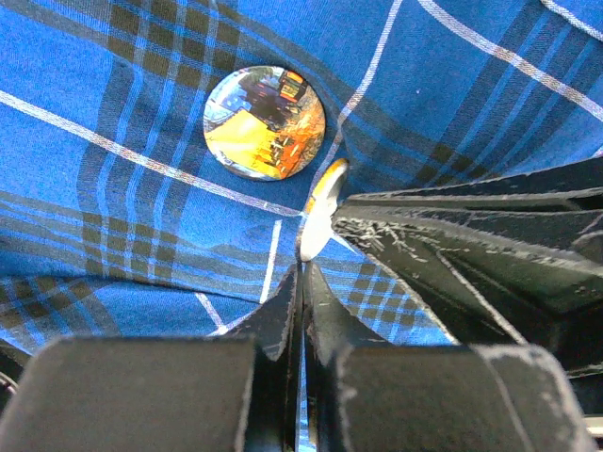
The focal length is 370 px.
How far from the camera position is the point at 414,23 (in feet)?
0.385

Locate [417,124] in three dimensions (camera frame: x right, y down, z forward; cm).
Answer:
(4.1, -3.8, 13.5)

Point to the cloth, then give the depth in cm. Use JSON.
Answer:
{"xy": [113, 207], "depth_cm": 14.2}

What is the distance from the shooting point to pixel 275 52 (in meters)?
0.122

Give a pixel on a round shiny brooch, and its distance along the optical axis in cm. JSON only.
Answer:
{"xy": [264, 122], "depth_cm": 13.1}

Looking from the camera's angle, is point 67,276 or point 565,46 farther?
point 67,276

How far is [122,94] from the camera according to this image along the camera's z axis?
0.124 meters

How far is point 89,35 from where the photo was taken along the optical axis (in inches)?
4.26

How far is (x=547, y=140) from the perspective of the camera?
0.483 feet

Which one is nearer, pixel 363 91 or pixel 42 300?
pixel 363 91

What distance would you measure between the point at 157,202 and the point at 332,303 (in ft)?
0.263

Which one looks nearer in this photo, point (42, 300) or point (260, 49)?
point (260, 49)

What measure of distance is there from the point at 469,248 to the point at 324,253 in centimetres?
7.9

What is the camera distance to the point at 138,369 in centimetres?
3.3

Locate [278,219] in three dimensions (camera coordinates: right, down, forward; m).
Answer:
(-0.012, -0.003, 0.153)

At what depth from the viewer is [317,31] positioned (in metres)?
0.115

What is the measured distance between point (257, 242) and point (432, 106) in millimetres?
88

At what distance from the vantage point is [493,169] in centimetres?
14.8

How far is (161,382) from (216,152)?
4.47 inches
